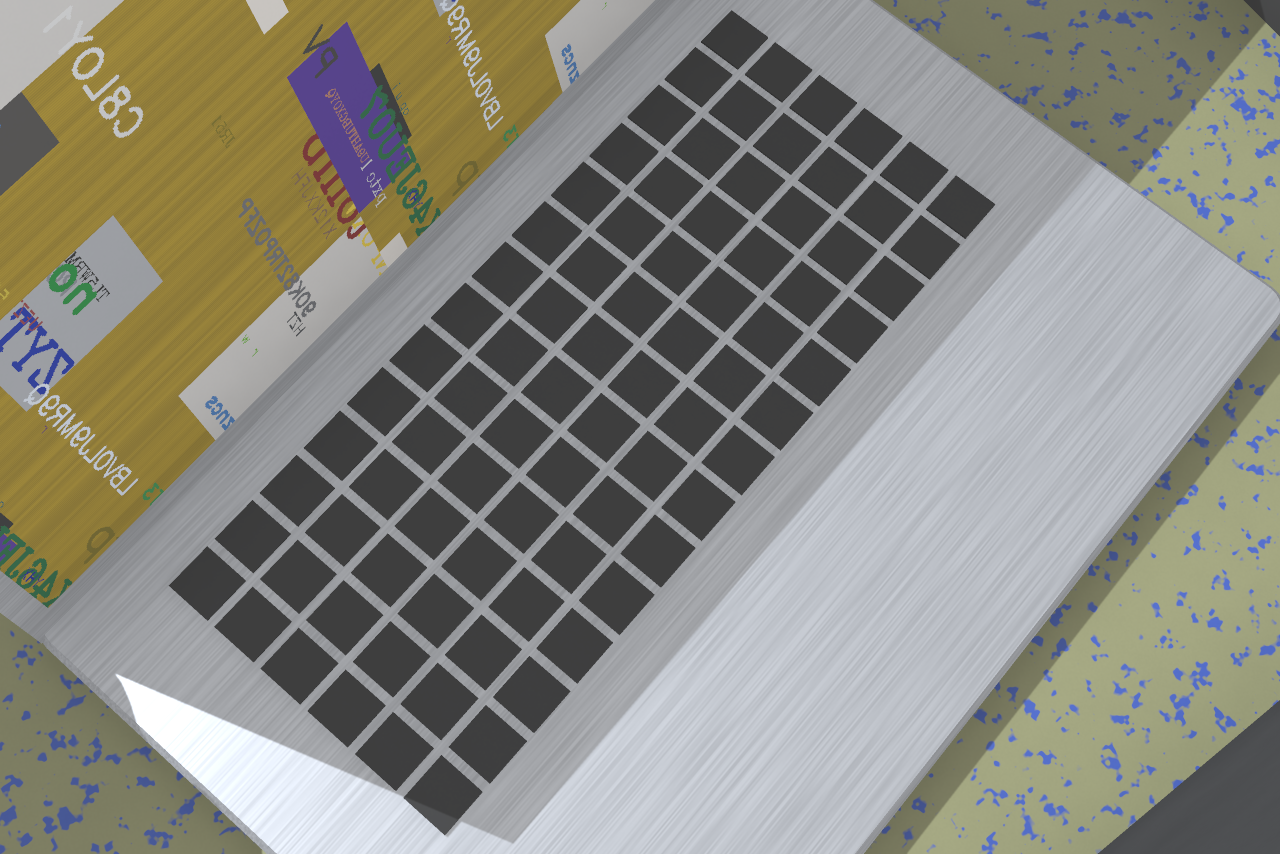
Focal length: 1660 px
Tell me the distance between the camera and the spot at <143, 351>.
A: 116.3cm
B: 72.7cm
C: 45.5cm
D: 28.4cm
C
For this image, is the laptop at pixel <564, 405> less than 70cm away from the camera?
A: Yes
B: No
A
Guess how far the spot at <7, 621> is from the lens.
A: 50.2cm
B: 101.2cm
A
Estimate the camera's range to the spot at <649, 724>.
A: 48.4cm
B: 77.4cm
A
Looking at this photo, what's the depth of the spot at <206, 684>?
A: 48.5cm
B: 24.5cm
A
